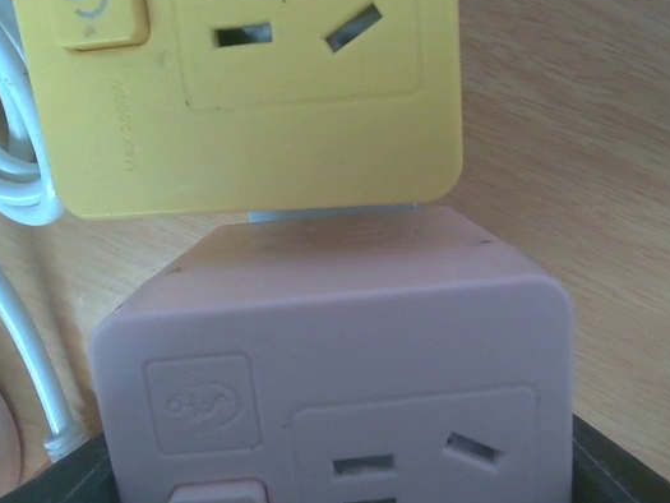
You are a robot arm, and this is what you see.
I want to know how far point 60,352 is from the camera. The depth is 7.3 inches.
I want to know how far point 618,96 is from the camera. The depth is 5.3 inches.
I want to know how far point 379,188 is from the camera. The depth is 2.6 inches.
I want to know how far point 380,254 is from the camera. The depth is 3.0 inches.
